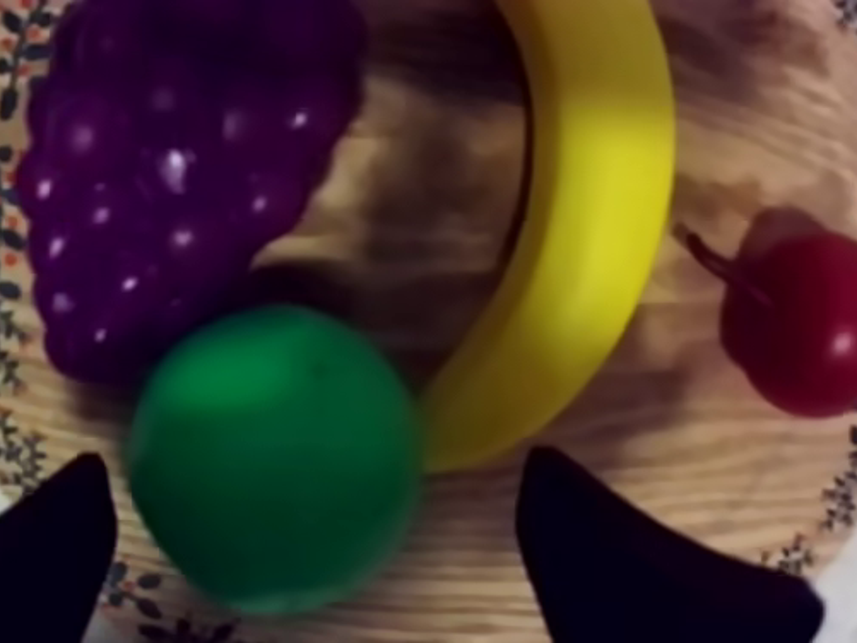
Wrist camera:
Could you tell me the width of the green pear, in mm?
approximately 56 mm
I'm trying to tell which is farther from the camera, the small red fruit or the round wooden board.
the round wooden board
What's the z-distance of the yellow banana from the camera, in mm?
approximately 123 mm
